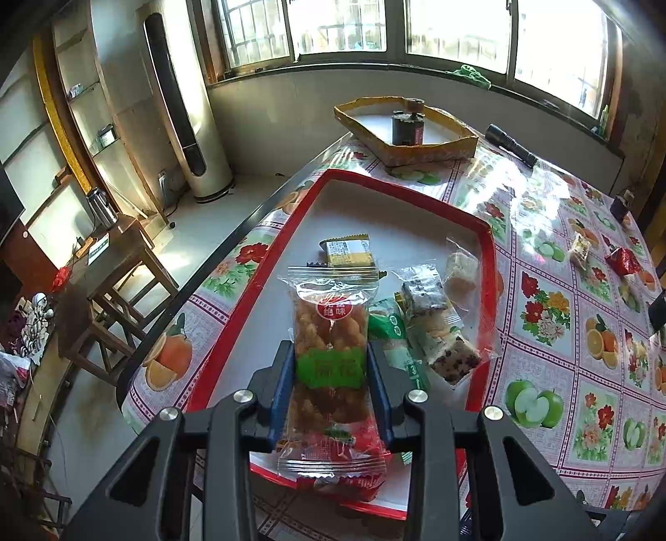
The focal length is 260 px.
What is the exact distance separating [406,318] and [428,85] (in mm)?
1271

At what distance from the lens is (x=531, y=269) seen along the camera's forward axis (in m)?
0.268

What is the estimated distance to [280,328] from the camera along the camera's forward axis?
208 millimetres

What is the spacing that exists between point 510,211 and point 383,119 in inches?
13.81

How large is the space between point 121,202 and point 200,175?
2.101ft

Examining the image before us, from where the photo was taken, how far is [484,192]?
335 mm

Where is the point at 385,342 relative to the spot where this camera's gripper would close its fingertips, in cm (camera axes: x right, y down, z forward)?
(4.0, 0.9, 4.9)

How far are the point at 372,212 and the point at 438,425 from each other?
0.784 feet

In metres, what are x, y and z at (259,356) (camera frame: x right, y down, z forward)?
(-0.057, 0.061, 0.195)

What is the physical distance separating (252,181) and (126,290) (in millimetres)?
1248

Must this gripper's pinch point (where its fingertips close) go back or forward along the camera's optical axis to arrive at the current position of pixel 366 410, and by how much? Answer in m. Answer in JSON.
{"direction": "back", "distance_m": 0.026}

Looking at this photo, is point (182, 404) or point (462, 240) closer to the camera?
point (182, 404)

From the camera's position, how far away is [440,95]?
3.008 ft

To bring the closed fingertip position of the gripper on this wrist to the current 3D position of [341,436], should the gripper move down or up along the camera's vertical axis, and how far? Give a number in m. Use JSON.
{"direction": "down", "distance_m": 0.036}

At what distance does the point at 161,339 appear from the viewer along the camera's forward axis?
0.716 ft

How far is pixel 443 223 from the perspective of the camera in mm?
263

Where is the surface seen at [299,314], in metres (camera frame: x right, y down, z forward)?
(-0.014, 0.016, 0.119)

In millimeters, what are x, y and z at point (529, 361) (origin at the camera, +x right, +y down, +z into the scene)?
(211, 85, 201)

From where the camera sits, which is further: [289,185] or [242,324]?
[289,185]

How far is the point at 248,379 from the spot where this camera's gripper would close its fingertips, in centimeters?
9.6

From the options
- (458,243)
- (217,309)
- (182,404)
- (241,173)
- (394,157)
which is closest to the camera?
(182,404)

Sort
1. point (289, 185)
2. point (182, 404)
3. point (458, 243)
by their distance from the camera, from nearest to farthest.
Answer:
point (182, 404)
point (458, 243)
point (289, 185)

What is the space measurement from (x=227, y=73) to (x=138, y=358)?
2.015 m

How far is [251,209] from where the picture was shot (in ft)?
5.423

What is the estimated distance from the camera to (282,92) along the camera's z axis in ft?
4.085

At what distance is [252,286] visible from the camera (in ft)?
0.675

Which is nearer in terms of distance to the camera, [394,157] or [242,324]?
[242,324]
